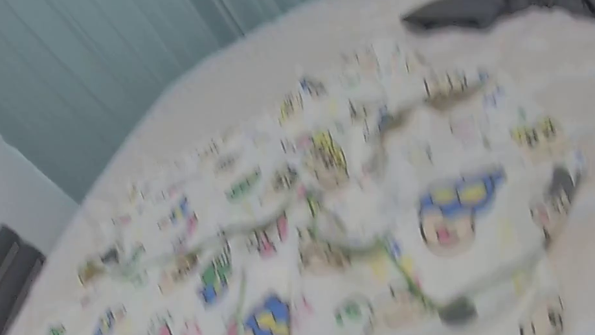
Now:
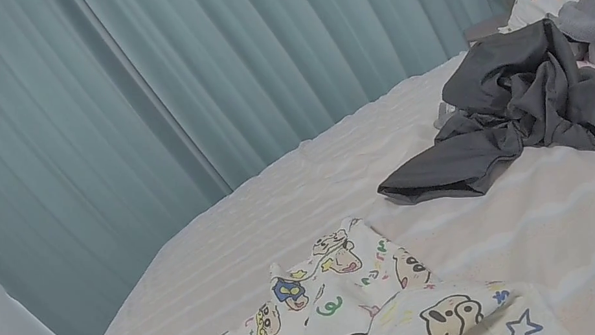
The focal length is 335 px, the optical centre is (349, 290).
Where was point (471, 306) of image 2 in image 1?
[460, 77]
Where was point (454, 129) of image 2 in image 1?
out of view
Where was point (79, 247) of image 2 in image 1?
[81, 89]
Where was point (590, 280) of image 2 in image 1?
[551, 81]
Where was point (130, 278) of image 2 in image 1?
[131, 122]
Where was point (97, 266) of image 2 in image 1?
[98, 109]
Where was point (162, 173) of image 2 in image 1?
[174, 14]
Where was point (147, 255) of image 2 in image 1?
[150, 98]
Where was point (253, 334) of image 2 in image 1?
[276, 117]
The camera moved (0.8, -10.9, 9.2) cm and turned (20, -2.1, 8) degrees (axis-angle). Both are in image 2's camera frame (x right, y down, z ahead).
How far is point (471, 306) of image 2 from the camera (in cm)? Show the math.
Match in image 1: (460, 77)
Lens distortion: too large to triangulate
Estimated depth ≈ 20.4 cm
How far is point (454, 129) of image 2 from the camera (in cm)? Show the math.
Match in image 1: out of view, so can't triangulate
Estimated depth ≈ 41.2 cm
